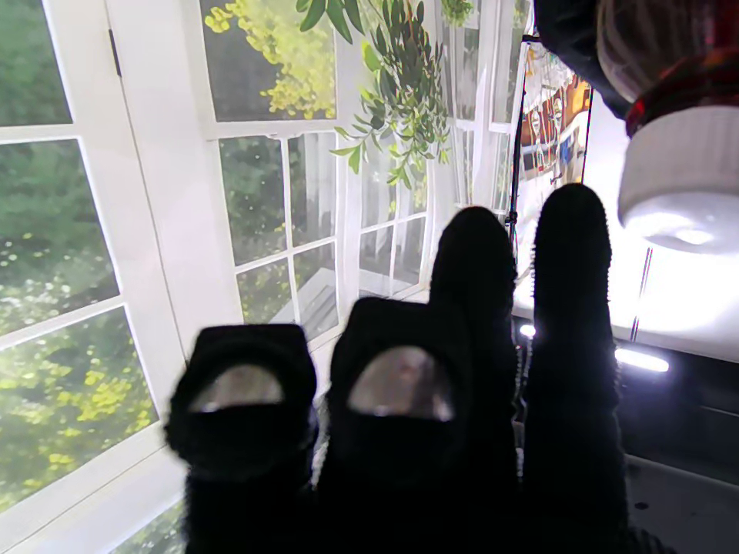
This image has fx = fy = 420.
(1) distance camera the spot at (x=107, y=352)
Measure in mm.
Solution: It's 486 mm away.
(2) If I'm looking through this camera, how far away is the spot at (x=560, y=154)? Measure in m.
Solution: I'd estimate 2.723 m.
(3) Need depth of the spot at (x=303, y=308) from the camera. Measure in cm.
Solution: 71.5 cm.
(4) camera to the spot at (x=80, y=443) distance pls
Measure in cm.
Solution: Depth: 49.3 cm.
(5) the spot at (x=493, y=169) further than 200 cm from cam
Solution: No
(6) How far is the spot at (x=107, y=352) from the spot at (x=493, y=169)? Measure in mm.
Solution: Somewhere around 1049 mm.
